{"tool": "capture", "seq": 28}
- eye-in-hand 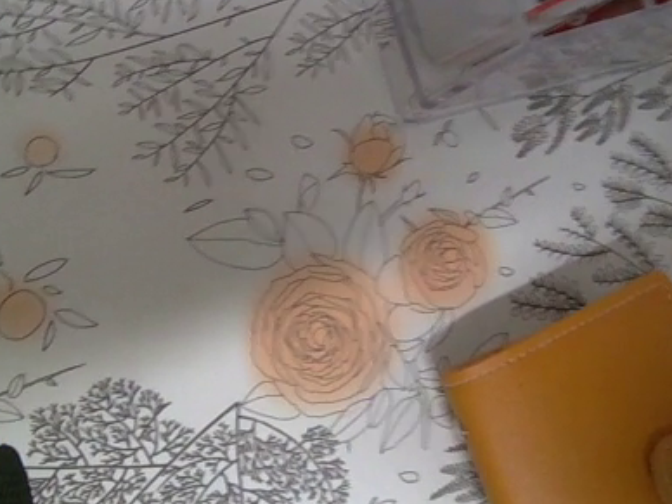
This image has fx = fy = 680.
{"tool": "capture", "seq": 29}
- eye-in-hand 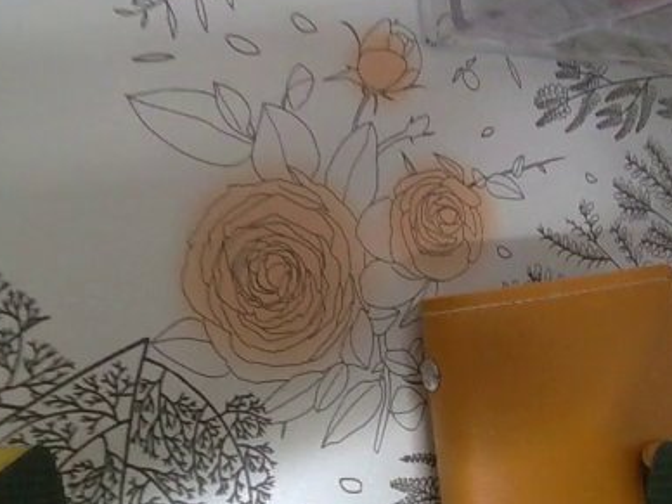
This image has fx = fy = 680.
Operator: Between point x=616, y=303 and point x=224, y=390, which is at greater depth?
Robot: Point x=616, y=303.
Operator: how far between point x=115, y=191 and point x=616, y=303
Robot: About 11.3 cm.
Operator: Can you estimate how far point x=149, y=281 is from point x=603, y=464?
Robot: About 10.6 cm.
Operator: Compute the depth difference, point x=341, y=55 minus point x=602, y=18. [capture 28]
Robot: About 3.1 cm.
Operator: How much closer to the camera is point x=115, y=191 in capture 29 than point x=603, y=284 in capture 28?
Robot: 8.5 cm.
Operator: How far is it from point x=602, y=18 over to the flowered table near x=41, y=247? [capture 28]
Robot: About 15.4 cm.
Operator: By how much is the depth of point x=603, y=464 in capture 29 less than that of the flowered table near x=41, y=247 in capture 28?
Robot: 2.3 cm.
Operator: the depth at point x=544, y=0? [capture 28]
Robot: About 17.0 cm.
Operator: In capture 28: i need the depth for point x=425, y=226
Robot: About 19.8 cm.
